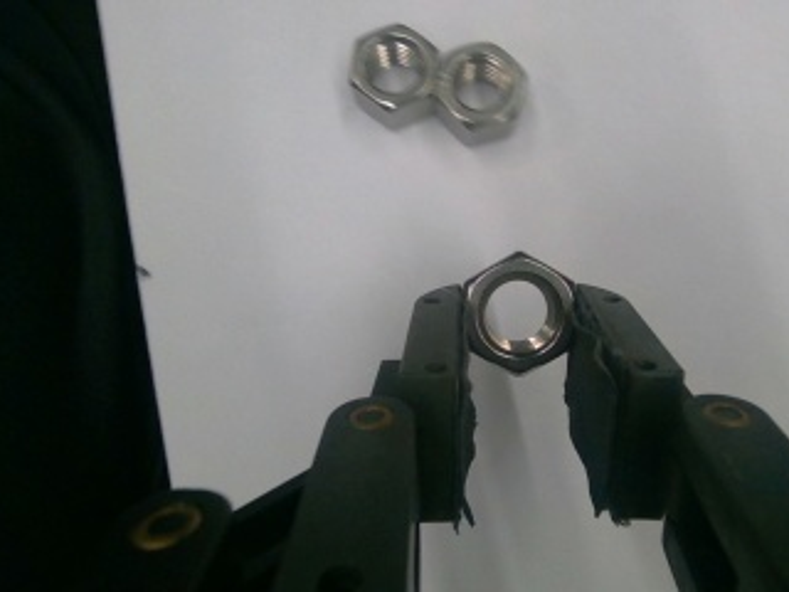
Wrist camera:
Query: check: width of the hex nut at column 479, row 65 < 3.6 cm? Yes or no?
Result: Yes
